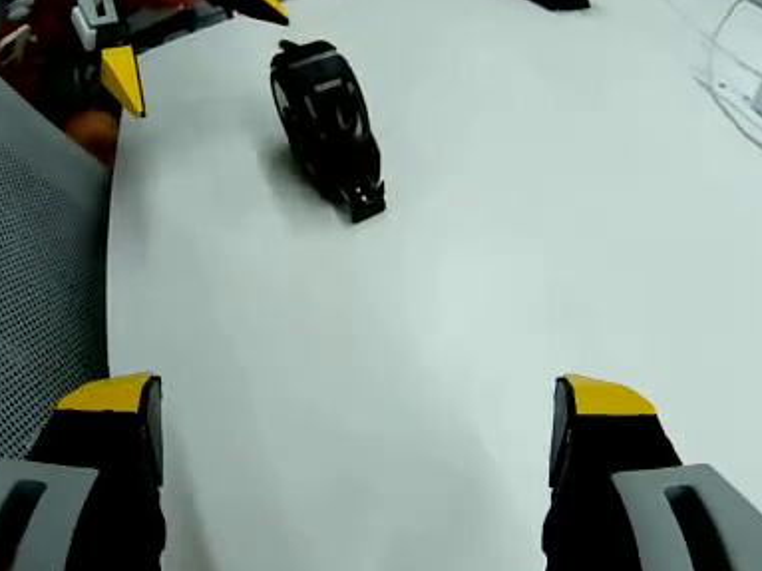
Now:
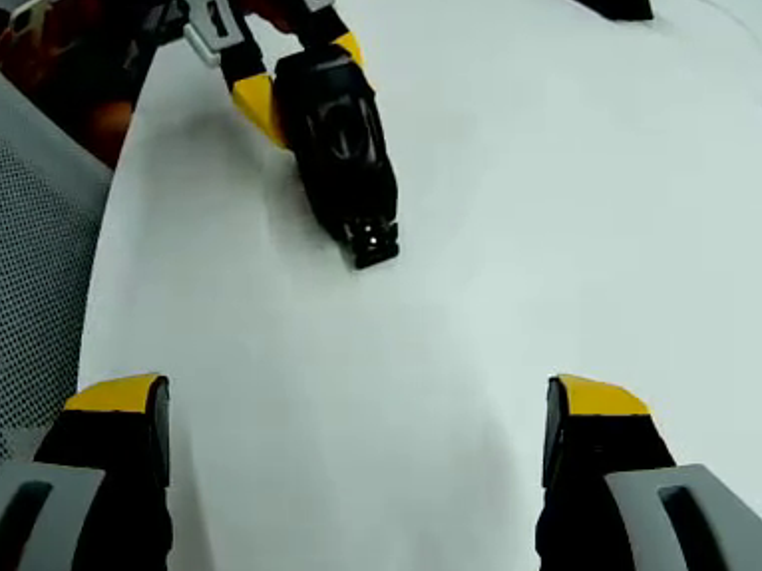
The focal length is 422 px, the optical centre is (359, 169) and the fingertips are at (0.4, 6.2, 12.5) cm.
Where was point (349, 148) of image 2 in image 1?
[344, 121]
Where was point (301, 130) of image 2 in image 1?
[301, 108]
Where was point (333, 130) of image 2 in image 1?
[330, 107]
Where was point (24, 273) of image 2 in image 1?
[36, 266]
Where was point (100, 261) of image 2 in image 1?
[113, 251]
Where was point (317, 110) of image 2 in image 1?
[314, 91]
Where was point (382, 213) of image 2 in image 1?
[370, 175]
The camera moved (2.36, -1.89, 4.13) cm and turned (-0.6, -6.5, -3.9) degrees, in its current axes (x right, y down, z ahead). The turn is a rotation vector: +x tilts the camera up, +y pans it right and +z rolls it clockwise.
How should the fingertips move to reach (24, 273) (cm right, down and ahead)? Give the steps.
Same point in image 1: (36, 266)
Lens distortion: too large to triangulate
Estimated depth ≈ 21.2 cm
Right of the camera ≈ -22.5 cm
Down from the camera ≈ 7.0 cm
From the fingertips = (right, down, depth) − fingertips = (-22.5, 7.0, 21.2) − (0.4, 6.2, 12.5) = (-22.9, 0.8, 8.7) cm
Would the fingertips close on that exact spot? no
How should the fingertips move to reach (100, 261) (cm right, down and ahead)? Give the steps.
Same point in image 1: (113, 251)
Lens distortion: too large to triangulate
Estimated depth ≈ 23.2 cm
Right of the camera ≈ -16.7 cm
Down from the camera ≈ 5.9 cm
From the fingertips = (right, down, depth) − fingertips = (-16.7, 5.9, 23.2) − (0.4, 6.2, 12.5) = (-17.1, -0.3, 10.7) cm
Would the fingertips close on that exact spot? no
